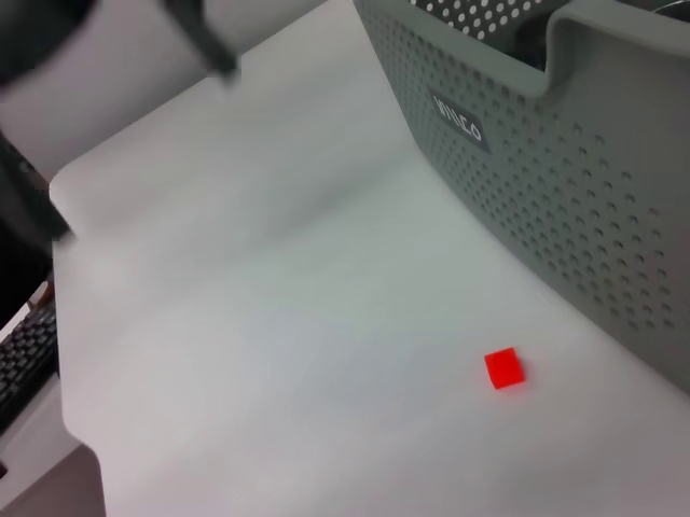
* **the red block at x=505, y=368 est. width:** 1.8 cm
